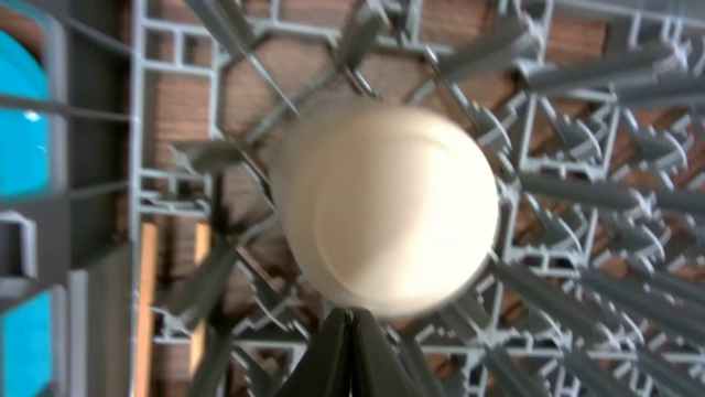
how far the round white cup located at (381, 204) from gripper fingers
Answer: 3.5 cm
